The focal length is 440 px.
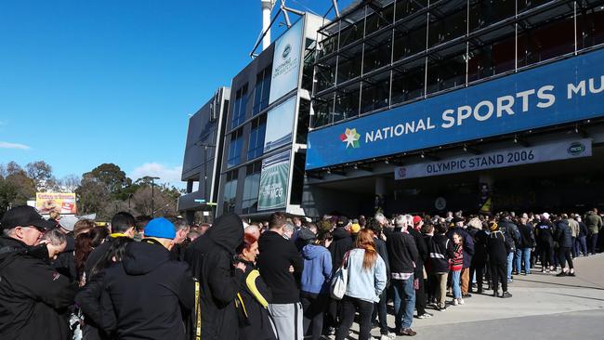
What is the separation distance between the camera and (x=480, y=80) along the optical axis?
1839 centimetres

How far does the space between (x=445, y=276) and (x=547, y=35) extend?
13917 mm

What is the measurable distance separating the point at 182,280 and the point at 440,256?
6.40 meters

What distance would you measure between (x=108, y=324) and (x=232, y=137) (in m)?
37.1

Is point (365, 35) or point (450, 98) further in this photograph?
point (365, 35)

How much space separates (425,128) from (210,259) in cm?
1796

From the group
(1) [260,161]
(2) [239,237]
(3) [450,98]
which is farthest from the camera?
(1) [260,161]

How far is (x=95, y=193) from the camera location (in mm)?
76562

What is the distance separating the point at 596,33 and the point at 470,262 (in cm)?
1148

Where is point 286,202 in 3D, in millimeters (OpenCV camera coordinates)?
(-950, 2044, 27172)

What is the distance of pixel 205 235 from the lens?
3.89 metres

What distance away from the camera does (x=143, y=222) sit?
5621mm

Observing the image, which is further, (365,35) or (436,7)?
(365,35)

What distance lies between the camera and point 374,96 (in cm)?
2588

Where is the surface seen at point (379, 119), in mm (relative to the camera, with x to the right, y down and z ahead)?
(4055, -2647, 22922)

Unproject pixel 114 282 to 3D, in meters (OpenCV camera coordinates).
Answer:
(-1.29, 0.78, 3.02)

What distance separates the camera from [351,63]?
27797 mm

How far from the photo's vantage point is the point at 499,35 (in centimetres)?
1914

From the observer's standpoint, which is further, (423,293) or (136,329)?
(423,293)

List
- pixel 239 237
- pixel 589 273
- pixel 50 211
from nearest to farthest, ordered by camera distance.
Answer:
pixel 239 237 < pixel 50 211 < pixel 589 273

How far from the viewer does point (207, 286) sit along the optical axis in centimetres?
365

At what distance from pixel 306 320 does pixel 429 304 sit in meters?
3.80

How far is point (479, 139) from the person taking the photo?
1786 centimetres
